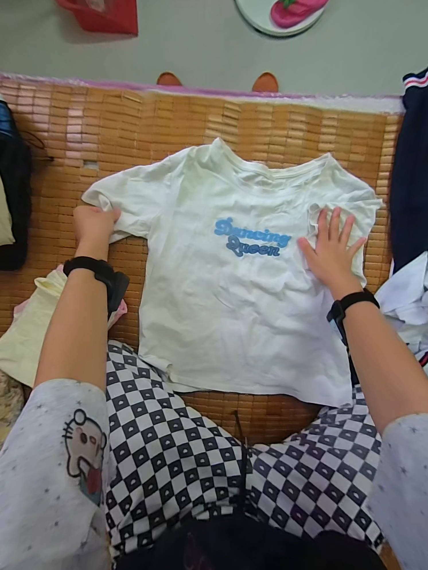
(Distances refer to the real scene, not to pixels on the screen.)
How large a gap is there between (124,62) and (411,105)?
3.804 ft

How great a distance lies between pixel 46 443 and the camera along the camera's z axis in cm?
17.0

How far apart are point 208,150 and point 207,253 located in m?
0.201

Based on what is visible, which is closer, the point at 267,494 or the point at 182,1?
the point at 267,494

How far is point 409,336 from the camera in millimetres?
442

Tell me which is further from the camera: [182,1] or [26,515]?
[182,1]

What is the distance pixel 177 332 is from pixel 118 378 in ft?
0.456

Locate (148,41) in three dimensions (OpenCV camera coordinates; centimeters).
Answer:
(-28.5, -106.2, 93.4)

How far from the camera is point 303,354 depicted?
1.578 ft

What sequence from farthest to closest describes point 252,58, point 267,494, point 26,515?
point 252,58 → point 267,494 → point 26,515

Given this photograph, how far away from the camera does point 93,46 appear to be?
36.65 inches

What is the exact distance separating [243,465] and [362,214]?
54.3 cm

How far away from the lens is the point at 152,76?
3.374 feet

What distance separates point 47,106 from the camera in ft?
1.404

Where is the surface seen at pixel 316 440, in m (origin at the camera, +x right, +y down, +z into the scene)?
(0.198, 0.302, 0.415)

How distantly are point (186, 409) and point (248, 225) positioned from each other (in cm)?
38.9

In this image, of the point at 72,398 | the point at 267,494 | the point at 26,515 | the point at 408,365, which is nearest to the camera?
the point at 26,515

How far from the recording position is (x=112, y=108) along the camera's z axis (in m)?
0.427

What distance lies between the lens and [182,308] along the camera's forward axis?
462 mm

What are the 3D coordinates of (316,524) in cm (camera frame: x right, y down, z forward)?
(16.2, 37.8, 33.8)

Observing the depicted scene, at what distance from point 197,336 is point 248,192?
329mm

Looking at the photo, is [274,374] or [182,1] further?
[182,1]

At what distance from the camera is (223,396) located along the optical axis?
0.494 metres
